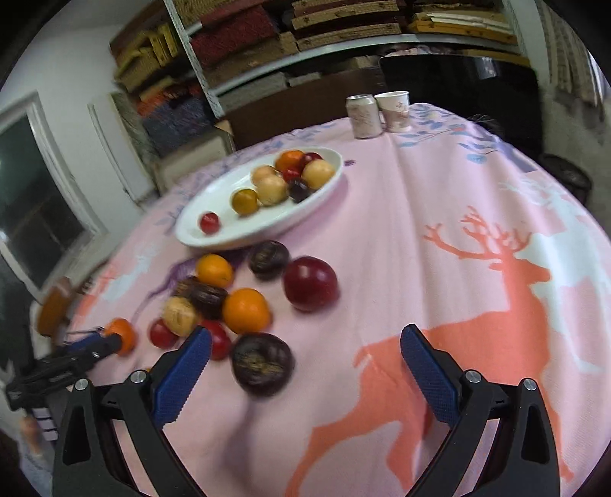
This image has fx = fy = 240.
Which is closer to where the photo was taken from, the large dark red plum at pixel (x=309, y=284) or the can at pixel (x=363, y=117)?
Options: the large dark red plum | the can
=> the large dark red plum
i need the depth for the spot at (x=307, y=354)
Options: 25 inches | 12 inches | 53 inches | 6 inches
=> 6 inches
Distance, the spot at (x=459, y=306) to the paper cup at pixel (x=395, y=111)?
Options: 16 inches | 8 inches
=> 16 inches
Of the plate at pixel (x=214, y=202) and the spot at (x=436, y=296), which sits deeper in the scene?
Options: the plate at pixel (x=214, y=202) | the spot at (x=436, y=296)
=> the plate at pixel (x=214, y=202)
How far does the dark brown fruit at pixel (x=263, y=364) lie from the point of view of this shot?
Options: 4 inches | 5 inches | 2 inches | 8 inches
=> 5 inches
